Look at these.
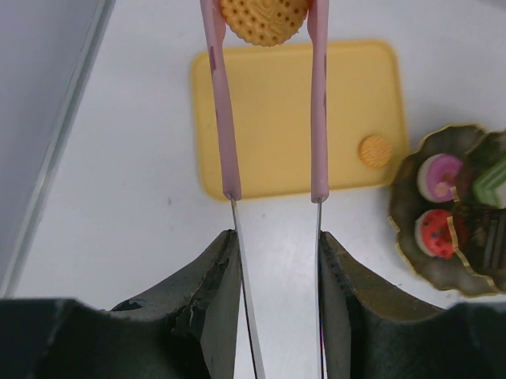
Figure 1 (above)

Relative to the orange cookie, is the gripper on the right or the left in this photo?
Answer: left
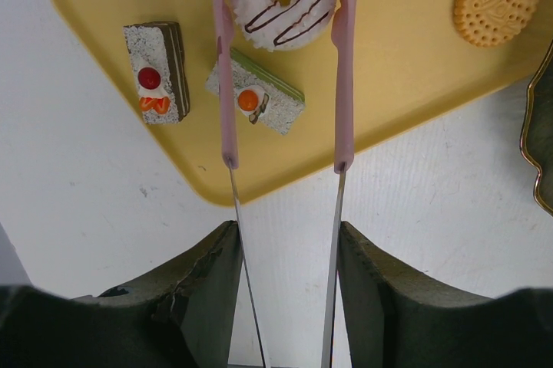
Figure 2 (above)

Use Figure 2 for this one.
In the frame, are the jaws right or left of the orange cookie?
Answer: left
